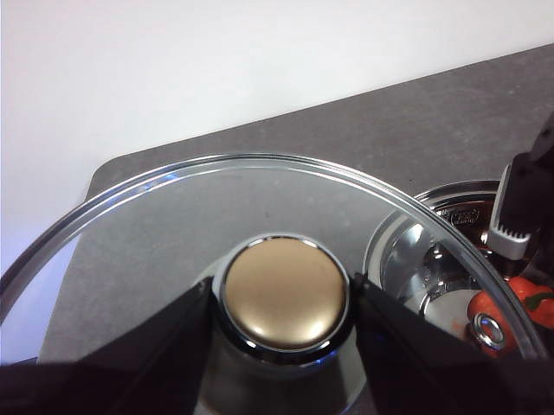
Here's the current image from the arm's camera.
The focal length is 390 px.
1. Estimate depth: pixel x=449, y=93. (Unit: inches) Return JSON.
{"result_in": 31.2}
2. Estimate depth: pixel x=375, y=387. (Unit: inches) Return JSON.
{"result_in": 4.4}
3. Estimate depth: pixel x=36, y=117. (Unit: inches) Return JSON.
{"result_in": 30.0}
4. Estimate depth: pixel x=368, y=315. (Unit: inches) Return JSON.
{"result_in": 4.4}
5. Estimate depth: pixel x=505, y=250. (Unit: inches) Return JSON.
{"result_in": 12.0}
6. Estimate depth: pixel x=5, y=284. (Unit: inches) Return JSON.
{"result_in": 6.6}
